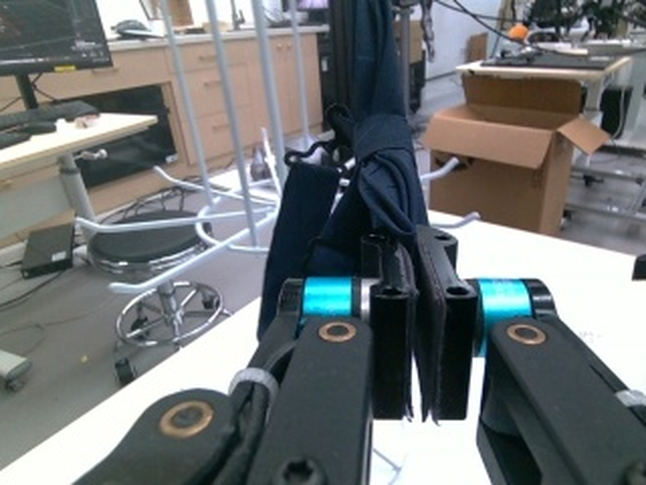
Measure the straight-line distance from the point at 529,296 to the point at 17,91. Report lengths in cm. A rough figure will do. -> approx. 256 centimeters
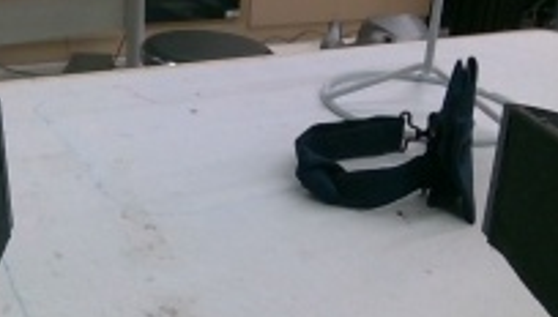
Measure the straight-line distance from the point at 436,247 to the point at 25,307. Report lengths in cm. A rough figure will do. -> approx. 17 centimeters
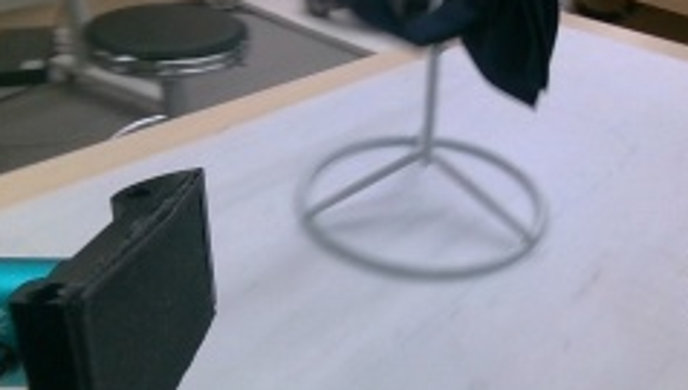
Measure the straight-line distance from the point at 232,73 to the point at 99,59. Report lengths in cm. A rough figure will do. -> approx. 101 centimeters
